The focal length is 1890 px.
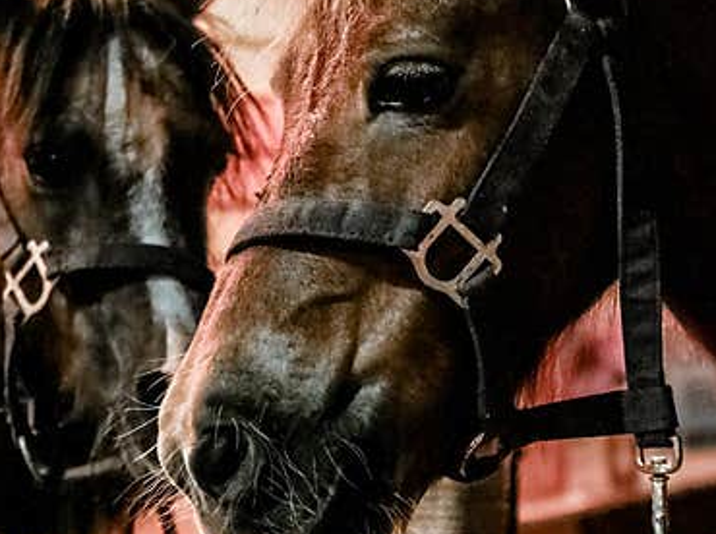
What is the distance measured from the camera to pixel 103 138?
3181mm

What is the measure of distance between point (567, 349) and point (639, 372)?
27 cm

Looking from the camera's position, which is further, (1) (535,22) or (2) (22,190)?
(2) (22,190)

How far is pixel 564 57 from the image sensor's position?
6.41 feet

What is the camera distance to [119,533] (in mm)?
3237

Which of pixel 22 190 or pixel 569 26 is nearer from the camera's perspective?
pixel 569 26

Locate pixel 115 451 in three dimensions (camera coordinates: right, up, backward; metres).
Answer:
(-0.40, -0.30, -3.09)

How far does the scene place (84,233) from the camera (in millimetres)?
3120

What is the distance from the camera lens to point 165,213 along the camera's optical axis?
10.3 ft

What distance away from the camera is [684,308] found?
2.17 meters

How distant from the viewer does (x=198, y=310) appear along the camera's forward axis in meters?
3.07

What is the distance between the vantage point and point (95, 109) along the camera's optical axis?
320cm

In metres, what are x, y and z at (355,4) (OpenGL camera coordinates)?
(0.00, 0.27, -1.98)

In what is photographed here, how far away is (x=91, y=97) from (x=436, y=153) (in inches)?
54.4

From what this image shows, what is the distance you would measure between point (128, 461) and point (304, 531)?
1.17 meters

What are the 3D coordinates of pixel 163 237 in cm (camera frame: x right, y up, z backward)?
(-32, 5, -313)

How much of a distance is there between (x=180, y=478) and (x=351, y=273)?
267 millimetres

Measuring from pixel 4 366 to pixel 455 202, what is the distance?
1.36 metres

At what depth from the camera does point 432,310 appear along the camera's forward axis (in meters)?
1.92

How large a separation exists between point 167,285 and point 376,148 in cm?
118
